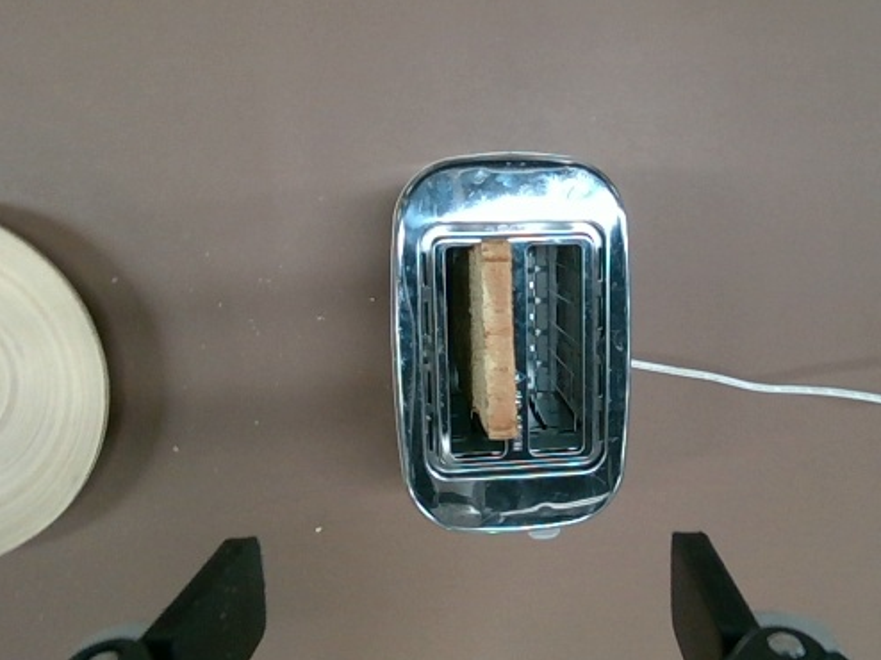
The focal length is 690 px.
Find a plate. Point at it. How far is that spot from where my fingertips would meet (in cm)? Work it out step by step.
Where the fingertips would meet: pixel (469, 546), depth ≈ 16.4 cm
Plate: pixel (24, 386), depth ≈ 56.6 cm
Forward = object depth − fingertip depth = 56.6 − 16.4 = 40.2 cm
Right of the fingertips ≈ -39.5 cm
Down from the fingertips ≈ 1.5 cm
Straight-line distance = √(forward² + right² + down²) = √(40.2² + (-39.5)² + 1.5²) = 56.4 cm
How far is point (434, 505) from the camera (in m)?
0.461
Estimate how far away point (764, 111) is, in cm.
62.5
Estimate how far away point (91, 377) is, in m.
0.553
